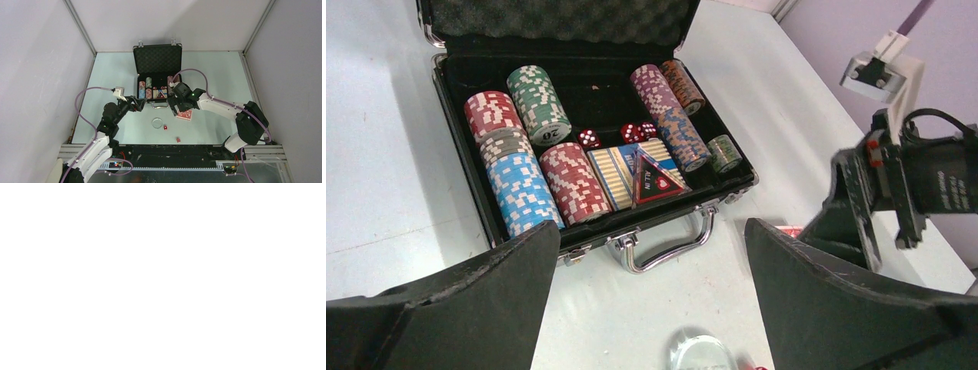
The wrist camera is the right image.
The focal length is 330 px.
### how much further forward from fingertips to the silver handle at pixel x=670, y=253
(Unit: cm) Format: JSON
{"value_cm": 7}

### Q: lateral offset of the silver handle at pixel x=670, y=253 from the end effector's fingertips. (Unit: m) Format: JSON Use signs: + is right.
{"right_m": 0.02}

